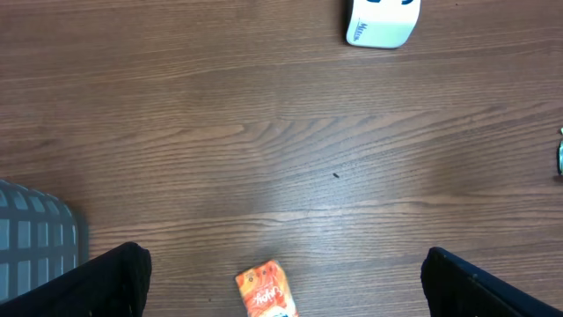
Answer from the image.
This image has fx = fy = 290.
Operator: What movement along the gripper's own three axes takes its tips to the white scanner at [382, 18]? (in inches) Return JSON. Use signs: + is right and up and forward.
Robot: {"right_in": 5.2, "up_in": 2.9, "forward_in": 14.0}
Operator: How far should the end effector advance along its axis to be level with the grey basket at [41, 254]? (in inches) Return JSON.
Robot: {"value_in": 4.6}
Operator: The gripper must shift which way to line up with the orange packet at [262, 283], left or right? Return JSON.
Robot: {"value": "left"}
Operator: Estimate how far from the lens the orange packet at [262, 283] is. (in inches) Return JSON.
Robot: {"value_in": 12.6}
Operator: sideways move needed to align with the grey basket at [41, 254]? (in inches) Return JSON. Count right as positive.
Robot: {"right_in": -8.5}
